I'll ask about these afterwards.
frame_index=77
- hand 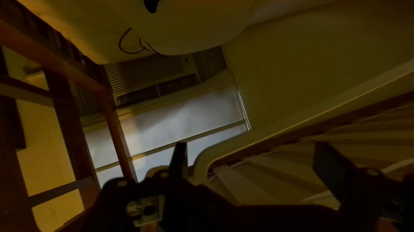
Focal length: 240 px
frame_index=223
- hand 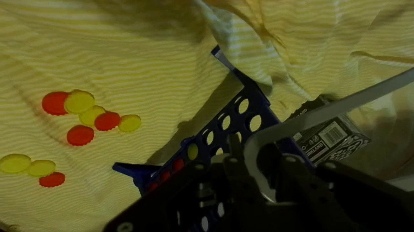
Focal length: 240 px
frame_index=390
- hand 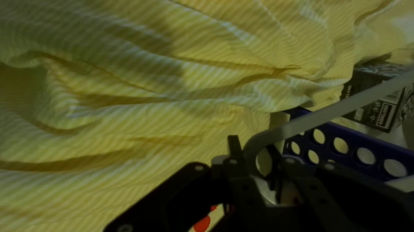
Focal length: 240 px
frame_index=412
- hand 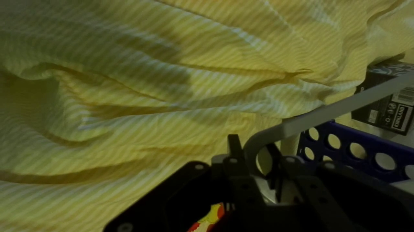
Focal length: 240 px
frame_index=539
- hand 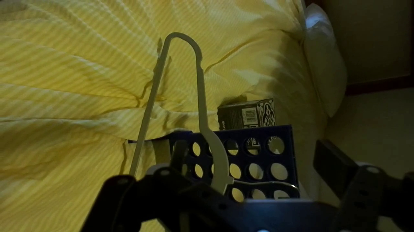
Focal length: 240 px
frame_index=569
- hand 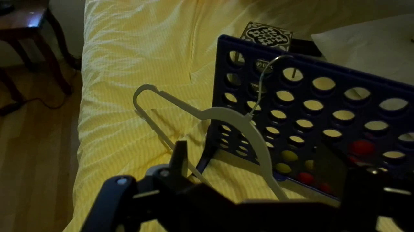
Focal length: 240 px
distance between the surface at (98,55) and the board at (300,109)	53.2 cm
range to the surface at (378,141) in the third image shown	27.9 cm
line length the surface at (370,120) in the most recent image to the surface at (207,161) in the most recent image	25.2 cm
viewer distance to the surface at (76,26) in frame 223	17.6 cm
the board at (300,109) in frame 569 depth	29.6 cm
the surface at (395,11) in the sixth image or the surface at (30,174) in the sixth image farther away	the surface at (30,174) in the sixth image
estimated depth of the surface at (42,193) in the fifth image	22.7 cm
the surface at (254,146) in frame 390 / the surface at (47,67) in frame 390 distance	22.2 cm
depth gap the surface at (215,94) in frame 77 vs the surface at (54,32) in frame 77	47.2 cm
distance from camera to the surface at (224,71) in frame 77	124.1 cm
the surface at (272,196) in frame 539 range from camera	31.1 cm
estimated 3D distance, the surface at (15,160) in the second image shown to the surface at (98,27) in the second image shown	23.6 cm
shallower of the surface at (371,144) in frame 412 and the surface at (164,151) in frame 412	the surface at (164,151) in frame 412
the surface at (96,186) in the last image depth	37.4 cm
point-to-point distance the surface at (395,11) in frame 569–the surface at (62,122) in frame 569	188.1 cm
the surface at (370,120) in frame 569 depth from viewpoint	26.6 cm
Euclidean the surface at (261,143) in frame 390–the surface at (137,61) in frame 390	15.2 cm
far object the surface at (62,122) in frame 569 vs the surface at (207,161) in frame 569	the surface at (62,122) in frame 569
